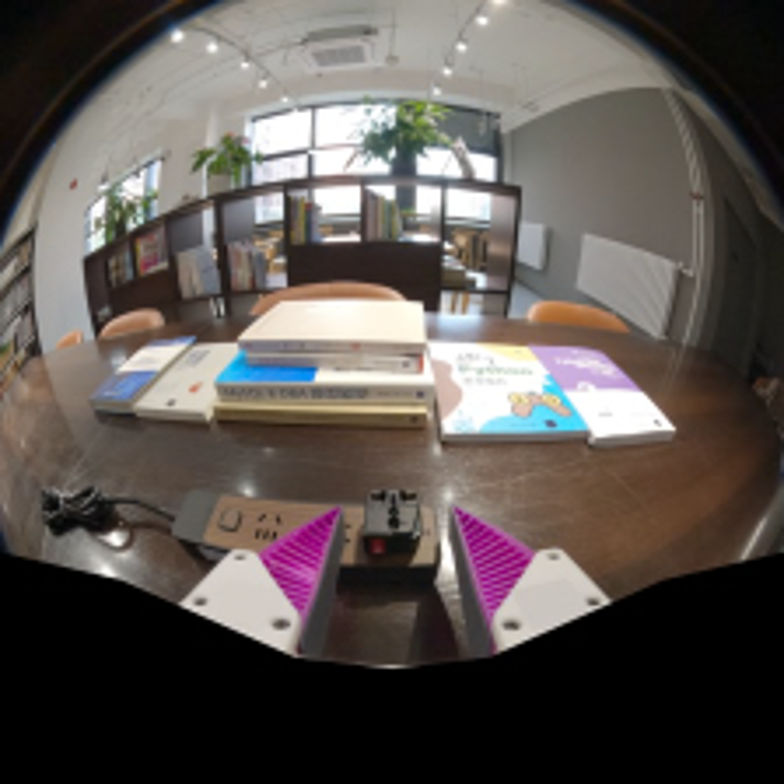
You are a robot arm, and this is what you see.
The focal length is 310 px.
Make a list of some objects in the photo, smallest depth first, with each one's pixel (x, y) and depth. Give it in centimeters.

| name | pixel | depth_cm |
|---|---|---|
| book | [239, 383] | 34.2 |
| book | [323, 414] | 34.9 |
| book | [341, 362] | 36.0 |
| book | [610, 404] | 37.4 |
| book | [292, 327] | 38.2 |
| book | [183, 390] | 38.4 |
| book | [484, 390] | 40.4 |
| orange chair | [554, 313] | 76.7 |
| orange chair | [369, 292] | 76.8 |
| dark wooden bookshelf | [180, 239] | 139.7 |
| white radiator | [533, 239] | 395.6 |

